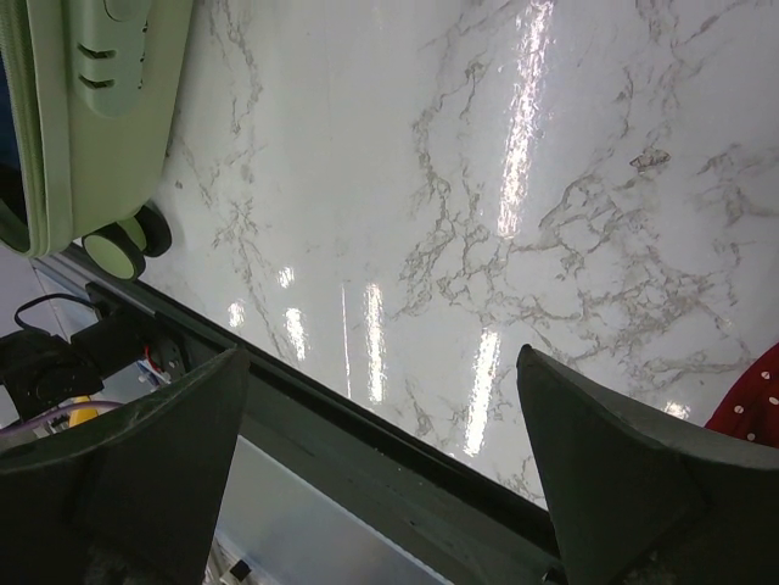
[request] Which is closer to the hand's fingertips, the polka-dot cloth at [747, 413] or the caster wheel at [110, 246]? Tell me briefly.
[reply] closer: the polka-dot cloth
